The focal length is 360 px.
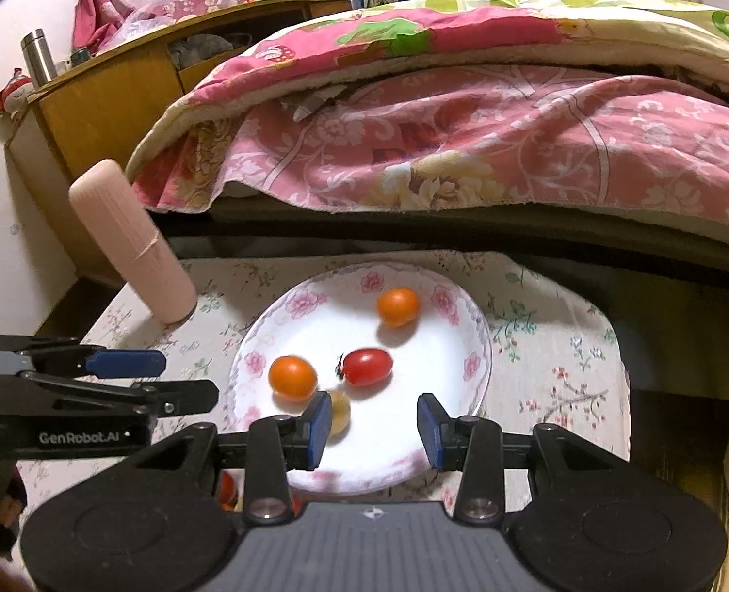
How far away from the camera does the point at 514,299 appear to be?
0.246 m

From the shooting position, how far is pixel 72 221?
647 millimetres

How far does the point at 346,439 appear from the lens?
0.218 meters

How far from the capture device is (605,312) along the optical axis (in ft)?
0.766

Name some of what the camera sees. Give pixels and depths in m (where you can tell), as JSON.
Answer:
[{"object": "ribbed pink cylinder", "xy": [132, 243], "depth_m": 0.280}, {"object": "red cherry tomato", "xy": [368, 366], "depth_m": 0.227}, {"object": "wooden shelf", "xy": [103, 102], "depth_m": 0.524}, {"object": "small yellowish fruit", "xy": [339, 408]}]

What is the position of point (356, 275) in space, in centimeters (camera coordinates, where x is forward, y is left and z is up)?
(29.1, 0.7, 1.6)

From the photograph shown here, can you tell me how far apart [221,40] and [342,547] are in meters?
1.091

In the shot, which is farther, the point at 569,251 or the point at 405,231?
the point at 405,231

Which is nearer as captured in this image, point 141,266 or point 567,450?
point 567,450

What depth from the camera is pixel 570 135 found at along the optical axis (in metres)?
0.182

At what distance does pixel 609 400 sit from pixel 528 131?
6.91 inches

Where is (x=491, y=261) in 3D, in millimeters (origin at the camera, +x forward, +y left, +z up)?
(240, -87, 25)

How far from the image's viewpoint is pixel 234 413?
221mm

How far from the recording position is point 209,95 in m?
0.256

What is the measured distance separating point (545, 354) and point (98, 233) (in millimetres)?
384

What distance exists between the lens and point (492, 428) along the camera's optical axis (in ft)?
0.285

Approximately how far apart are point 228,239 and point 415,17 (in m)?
0.273

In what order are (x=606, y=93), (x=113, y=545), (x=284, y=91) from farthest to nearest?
(x=284, y=91) → (x=606, y=93) → (x=113, y=545)
